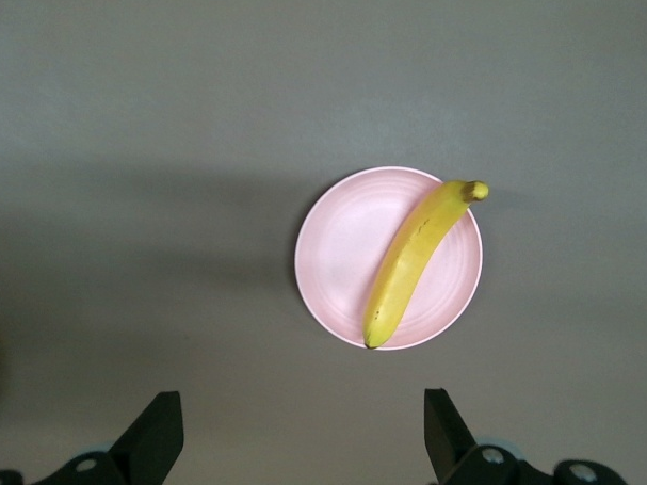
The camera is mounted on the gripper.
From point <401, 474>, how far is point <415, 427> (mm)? Roughly 67 millimeters in a straight line.
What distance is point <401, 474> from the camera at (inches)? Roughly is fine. It's 20 inches away.
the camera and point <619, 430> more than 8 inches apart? yes
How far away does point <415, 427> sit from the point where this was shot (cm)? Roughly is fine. 49 centimeters or so.
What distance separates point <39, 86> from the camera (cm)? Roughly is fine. 41 centimeters, roughly.
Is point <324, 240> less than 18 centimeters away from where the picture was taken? no
